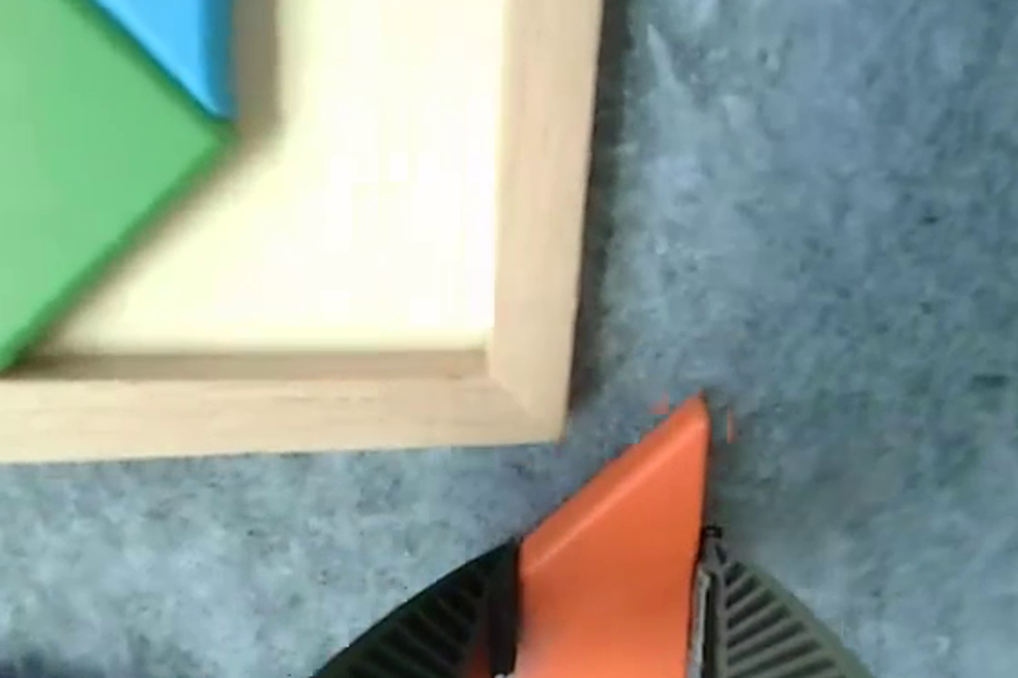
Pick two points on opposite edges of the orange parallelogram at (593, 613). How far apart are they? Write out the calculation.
Actual span ~ 2.5 cm
Opposite edges: (522, 607), (689, 623)
Span in the image = sqrt((689 - 522)**2 + (623 - 607)**2) = 168 px
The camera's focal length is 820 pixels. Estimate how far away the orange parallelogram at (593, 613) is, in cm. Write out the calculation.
Depth = focal length * actual span / span in the image = 820 * 2.5 / 168 = 12.2 cm
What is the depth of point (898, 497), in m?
0.131
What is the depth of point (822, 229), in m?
0.109
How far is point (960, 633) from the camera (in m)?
0.149
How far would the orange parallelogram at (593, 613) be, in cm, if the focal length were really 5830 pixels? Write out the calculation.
Depth = focal length * actual span / span in the image = 5830 * 2.5 / 168 = 86.8 cm
